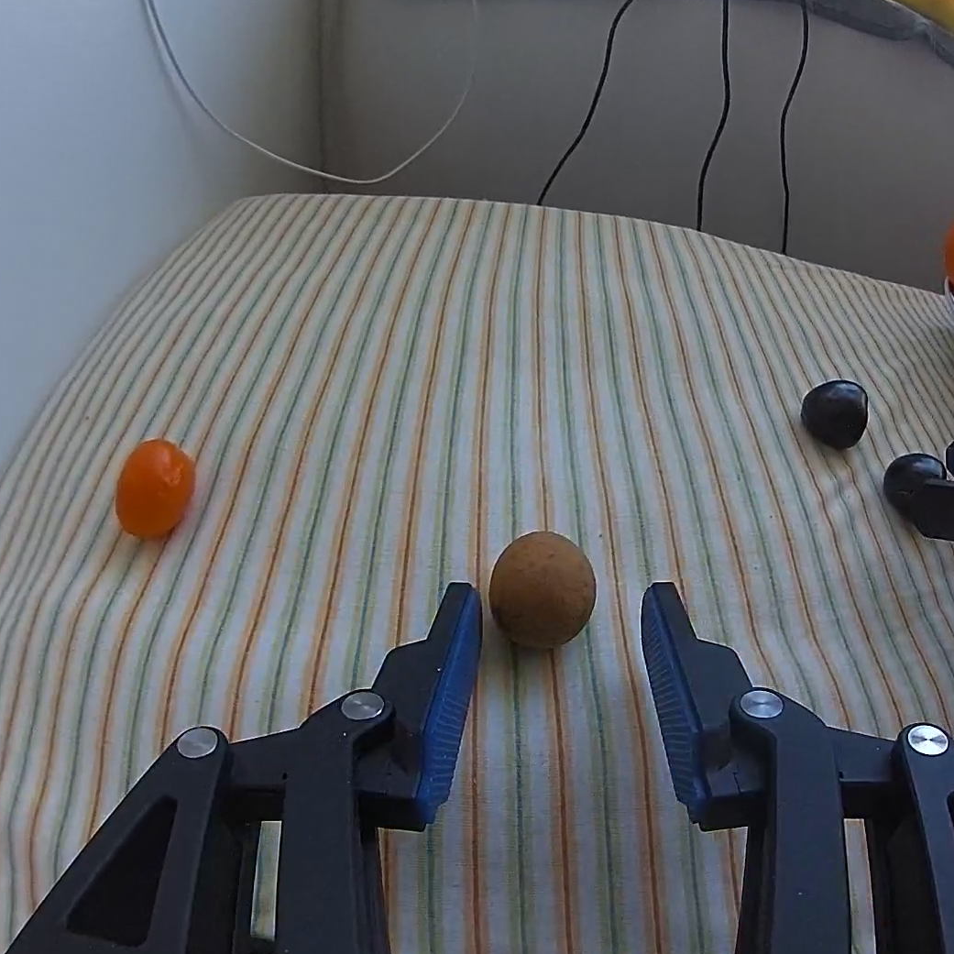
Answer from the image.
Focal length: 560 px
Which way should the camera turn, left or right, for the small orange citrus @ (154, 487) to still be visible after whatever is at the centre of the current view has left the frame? left
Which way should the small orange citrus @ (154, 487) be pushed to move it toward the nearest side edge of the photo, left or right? left
